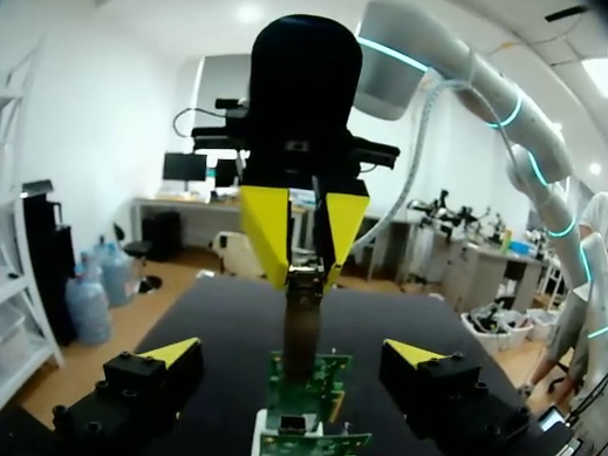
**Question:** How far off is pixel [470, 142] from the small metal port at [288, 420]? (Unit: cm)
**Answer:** 348.5

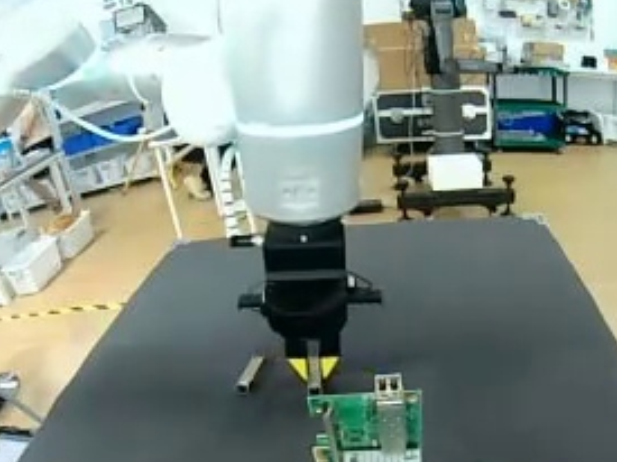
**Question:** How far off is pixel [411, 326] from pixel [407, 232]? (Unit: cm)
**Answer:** 25.8

